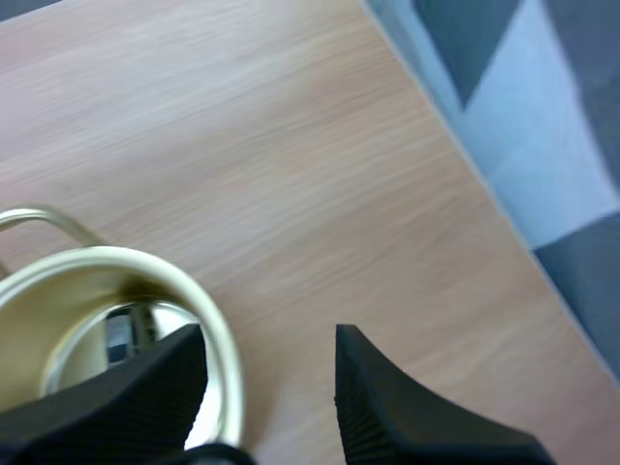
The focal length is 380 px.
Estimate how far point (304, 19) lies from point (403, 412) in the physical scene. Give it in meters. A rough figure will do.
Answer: Roughly 0.35 m
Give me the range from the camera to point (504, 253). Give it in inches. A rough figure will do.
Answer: Roughly 11 in
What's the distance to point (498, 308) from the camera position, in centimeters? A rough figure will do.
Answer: Roughly 26 cm
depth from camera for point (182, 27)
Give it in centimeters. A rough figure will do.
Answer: Roughly 33 cm
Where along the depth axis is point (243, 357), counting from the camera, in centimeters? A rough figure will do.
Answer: Roughly 26 cm
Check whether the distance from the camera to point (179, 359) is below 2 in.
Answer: No
